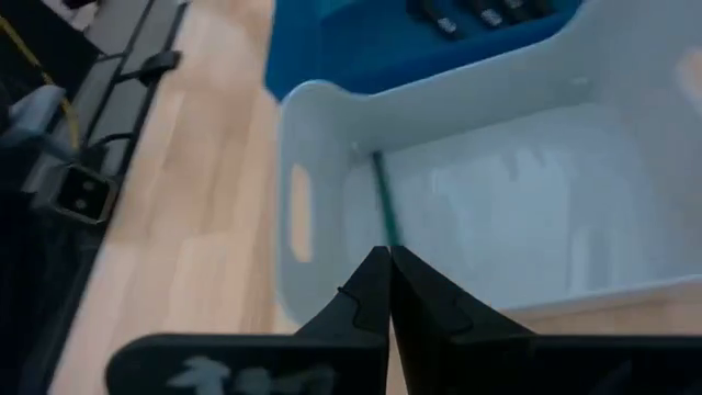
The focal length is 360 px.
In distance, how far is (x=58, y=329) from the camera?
0.927ft

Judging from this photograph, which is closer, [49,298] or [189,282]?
[189,282]

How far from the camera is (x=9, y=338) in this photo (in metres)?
0.293

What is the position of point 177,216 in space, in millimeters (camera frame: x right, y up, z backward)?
(-147, -15, -295)

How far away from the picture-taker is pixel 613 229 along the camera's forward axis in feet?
0.600

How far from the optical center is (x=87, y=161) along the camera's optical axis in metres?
0.328

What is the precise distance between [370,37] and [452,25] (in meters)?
0.072

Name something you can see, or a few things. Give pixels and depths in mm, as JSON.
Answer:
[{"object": "dark green pencil", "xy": [384, 195], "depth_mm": 237}]

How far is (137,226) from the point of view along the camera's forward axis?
1.004 ft

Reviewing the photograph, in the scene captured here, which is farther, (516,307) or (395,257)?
(516,307)

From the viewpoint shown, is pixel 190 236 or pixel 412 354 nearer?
pixel 412 354

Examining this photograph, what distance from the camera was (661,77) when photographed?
166 millimetres

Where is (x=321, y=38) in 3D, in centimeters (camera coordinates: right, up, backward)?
(-2.9, 15.0, -33.2)

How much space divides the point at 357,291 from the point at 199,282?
0.221 meters

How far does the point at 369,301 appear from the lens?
2.71 inches

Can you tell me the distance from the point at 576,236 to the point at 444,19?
0.197 m

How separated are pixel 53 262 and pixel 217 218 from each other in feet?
0.566

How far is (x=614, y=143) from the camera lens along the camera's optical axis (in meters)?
0.201
